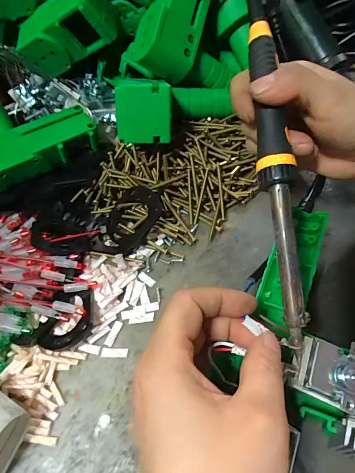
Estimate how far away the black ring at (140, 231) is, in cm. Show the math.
Endpoints: (151, 190), (115, 249)
True size ~ 6.5 cm
Size in pixels = sqrt((151 - 115)**2 + (249 - 190)**2) = 69 px
Focal length ~ 320 px
Depth = focal length * true size / size in pixels = 320 * 6.5 / 69 = 30.1 cm
